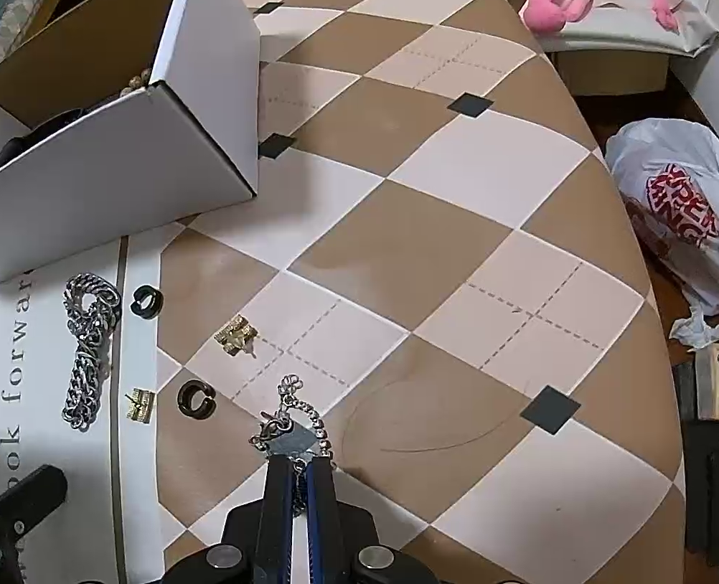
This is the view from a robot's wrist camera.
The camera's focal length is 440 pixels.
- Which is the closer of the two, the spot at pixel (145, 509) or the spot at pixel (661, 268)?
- the spot at pixel (145, 509)
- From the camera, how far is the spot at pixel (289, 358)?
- 14.6 cm
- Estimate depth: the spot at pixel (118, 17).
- 17.8 cm
